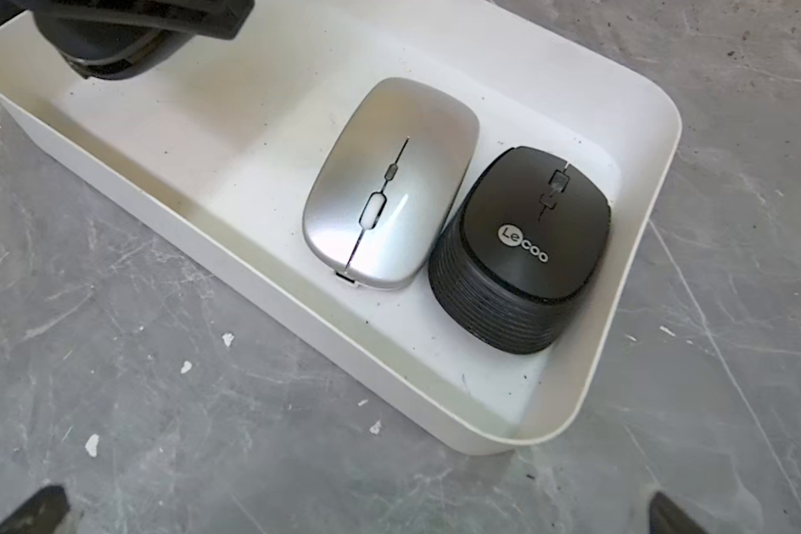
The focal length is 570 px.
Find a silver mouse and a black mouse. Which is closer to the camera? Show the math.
Silver mouse: at (382, 196), depth ≈ 24.3 cm
Black mouse: at (518, 253), depth ≈ 21.9 cm
Comparison: 21.9 < 24.3
Closer: black mouse
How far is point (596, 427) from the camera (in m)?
0.217
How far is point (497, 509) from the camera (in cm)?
19.8
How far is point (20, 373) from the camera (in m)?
0.207
